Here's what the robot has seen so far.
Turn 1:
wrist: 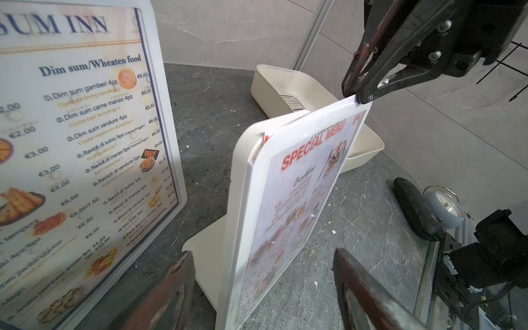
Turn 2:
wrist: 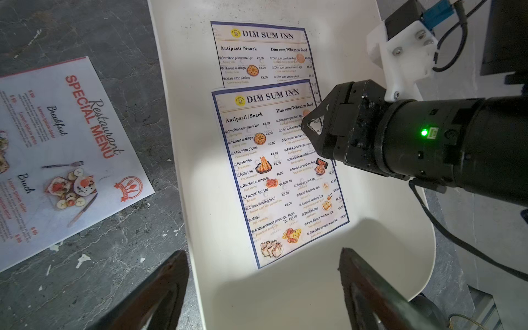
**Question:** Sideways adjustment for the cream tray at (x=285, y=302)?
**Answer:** Right: 23 mm

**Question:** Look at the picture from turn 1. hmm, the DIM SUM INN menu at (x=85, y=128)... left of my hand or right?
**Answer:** Left

